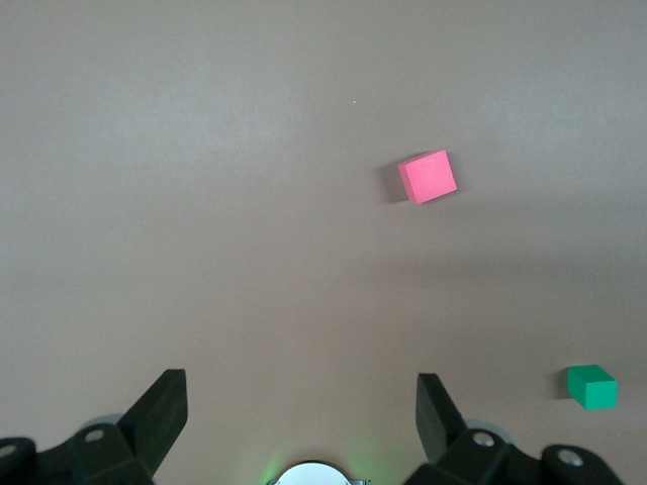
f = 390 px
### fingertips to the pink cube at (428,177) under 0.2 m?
No.

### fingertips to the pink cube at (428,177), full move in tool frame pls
0.151 m to the right; 0.125 m up; 0.396 m forward.

